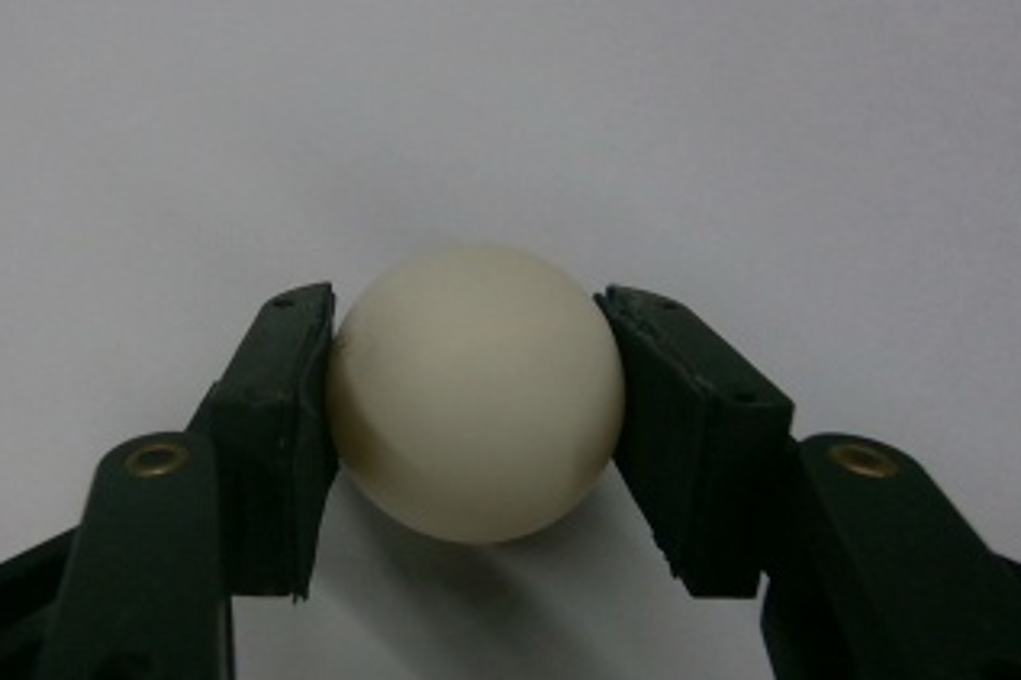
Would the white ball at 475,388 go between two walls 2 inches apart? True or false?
true
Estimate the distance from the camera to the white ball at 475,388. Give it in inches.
around 3 inches
